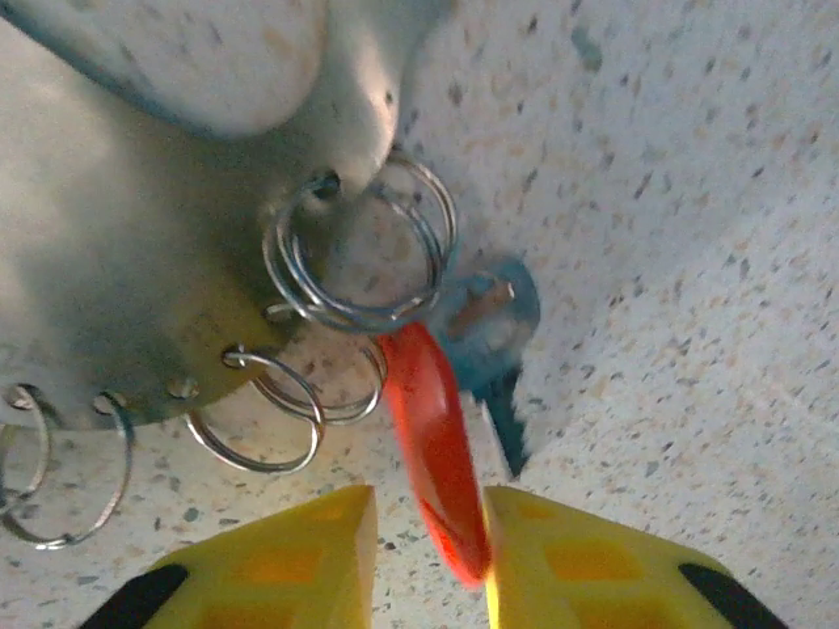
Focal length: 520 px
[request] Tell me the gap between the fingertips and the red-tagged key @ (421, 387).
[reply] approx. 2.6 centimeters
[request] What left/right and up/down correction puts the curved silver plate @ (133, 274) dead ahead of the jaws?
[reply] 4.1 centimeters left and 4.7 centimeters up
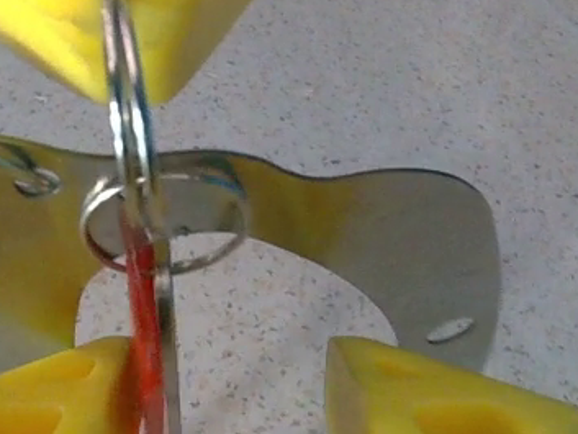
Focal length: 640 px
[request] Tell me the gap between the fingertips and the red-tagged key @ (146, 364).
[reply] approx. 1.5 centimeters
